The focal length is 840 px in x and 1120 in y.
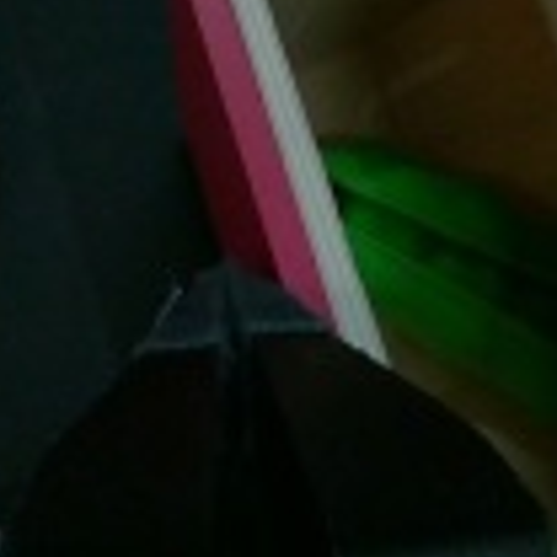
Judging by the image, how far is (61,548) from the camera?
0.076 metres

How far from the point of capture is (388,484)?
0.086m

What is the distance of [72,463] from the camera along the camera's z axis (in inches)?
3.44

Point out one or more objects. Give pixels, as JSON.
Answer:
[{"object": "pulled-out pale wooden drawer", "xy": [490, 179]}]

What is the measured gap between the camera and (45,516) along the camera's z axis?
0.080 metres

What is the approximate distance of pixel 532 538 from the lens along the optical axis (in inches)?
3.13

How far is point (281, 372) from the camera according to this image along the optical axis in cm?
10.8

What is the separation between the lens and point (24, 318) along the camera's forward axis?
217mm
